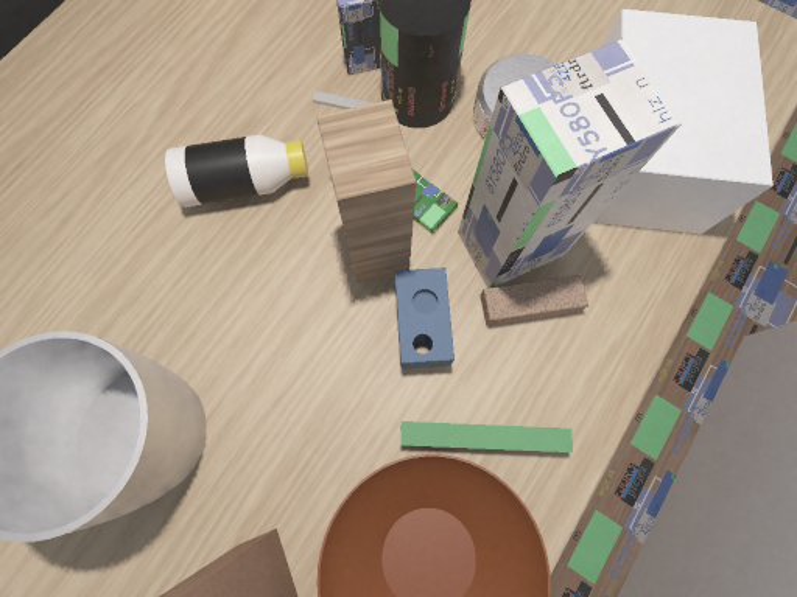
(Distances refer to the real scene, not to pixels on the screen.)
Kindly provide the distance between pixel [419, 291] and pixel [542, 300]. Around 9.8 centimetres.
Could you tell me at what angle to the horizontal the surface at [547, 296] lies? Around 0°.
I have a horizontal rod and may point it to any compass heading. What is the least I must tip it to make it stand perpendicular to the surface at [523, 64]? Around 90°.
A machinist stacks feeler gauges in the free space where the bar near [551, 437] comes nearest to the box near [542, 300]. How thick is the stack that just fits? Around 7.9 centimetres.
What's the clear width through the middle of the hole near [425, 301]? Around 2.0 centimetres.
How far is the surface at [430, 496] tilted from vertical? Around 45°.
